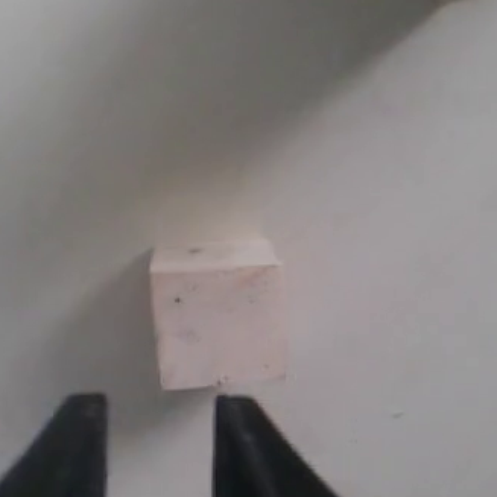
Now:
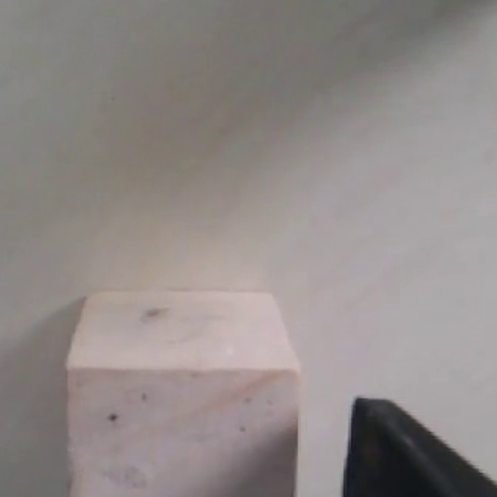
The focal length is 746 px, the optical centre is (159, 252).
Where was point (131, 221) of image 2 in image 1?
[177, 199]
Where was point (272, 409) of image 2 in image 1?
[267, 288]
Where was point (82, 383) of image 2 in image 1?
[159, 281]
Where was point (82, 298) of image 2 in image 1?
[151, 248]
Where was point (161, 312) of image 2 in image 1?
[200, 250]
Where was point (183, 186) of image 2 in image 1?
[207, 175]
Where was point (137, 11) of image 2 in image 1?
[172, 74]
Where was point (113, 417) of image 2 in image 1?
[178, 300]
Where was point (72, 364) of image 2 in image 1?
[152, 269]
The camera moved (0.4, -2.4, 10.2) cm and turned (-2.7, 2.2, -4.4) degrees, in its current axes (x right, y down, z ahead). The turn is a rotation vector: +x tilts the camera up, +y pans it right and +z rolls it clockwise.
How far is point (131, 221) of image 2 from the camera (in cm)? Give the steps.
In image 1: (177, 199)
Lens distortion: small
Corrected for the turn = (177, 199) rotated by (2.7, -2.2, 4.4) degrees = (154, 164)
Parallax in y = 164 - 221 = -57 px
Pixels from centre = 164 - 252 = -88 px
Depth = (focal length * move down - pixels from centre * move ahead) / parallax = (746 * (-2.4) - (-88) * 10.2) / (-57) = (-1790.4 - (-897.6)) / (-57) = -892.8 / (-57) = 15.7 cm
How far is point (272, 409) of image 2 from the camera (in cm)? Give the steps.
In image 1: (267, 288)
Lens distortion: small
Corrected for the turn = (267, 288) rotated by (2.7, -2.2, 4.4) degrees = (236, 260)
Parallax in y = 260 - 409 = -149 px
Pixels from centre = 260 - 252 = 8 px
Depth = (focal length * move down - pixels from centre * move ahead) / parallax = (746 * (-2.4) - 8 * 10.2) / (-149) = (-1790.4 - 81.6) / (-149) = -1872 / (-149) = 12.6 cm
